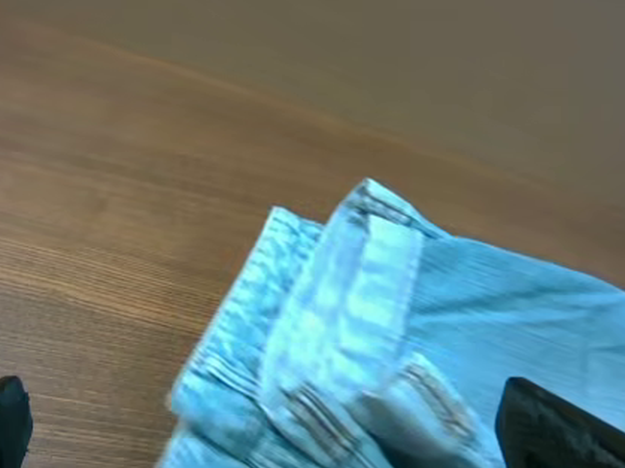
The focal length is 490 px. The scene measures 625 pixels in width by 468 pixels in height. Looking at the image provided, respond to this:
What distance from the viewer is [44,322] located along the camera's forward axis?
24.2 cm

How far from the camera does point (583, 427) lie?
76 mm

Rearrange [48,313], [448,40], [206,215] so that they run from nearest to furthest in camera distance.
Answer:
1. [48,313]
2. [206,215]
3. [448,40]

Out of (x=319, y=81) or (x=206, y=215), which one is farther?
(x=319, y=81)

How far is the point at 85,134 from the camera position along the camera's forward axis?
1.246 feet

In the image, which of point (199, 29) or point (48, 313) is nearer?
point (48, 313)

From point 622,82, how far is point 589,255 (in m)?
0.21

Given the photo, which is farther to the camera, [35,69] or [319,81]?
[319,81]

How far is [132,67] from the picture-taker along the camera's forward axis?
1.639 ft

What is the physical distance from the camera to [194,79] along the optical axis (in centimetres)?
53.1

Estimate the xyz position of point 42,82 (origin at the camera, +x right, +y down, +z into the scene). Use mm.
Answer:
(-245, -138, 417)

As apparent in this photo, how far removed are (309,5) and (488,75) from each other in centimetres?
22.0

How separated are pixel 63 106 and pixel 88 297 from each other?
0.717 ft

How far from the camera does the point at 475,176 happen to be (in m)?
0.60

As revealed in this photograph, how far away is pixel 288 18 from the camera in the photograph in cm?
52.1

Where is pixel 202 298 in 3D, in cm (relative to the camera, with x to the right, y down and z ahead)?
(-6.9, 4.0, 29.6)

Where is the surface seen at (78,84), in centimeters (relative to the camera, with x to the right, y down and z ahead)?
(-22.1, -14.2, 43.7)

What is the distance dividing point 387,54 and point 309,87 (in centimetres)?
9.4

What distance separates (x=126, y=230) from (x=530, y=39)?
0.48m

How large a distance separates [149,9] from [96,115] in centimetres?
17.2

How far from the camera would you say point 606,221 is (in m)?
0.64

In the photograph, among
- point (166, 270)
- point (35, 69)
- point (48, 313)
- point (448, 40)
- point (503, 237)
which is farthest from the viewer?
point (448, 40)

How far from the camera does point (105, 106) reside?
42.5cm
